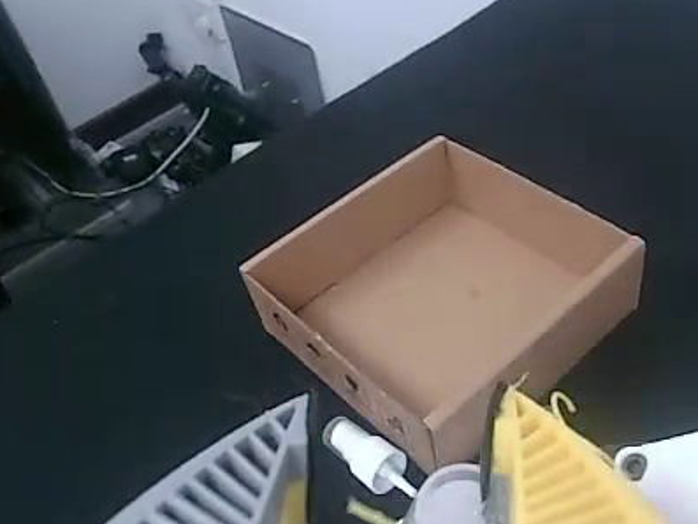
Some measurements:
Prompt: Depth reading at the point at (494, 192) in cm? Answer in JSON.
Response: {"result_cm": 48.6}

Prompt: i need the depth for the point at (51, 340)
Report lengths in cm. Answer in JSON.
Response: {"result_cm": 51.9}

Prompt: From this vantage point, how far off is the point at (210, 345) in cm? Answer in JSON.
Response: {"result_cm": 48.4}

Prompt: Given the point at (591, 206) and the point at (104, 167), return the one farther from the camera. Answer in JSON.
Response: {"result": "point at (104, 167)"}

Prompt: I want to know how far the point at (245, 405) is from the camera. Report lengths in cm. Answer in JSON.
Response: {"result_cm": 44.8}

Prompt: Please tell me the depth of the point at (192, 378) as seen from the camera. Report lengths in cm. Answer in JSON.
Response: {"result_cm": 47.0}

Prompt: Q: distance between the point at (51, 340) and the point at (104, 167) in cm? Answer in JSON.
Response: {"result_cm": 116.5}

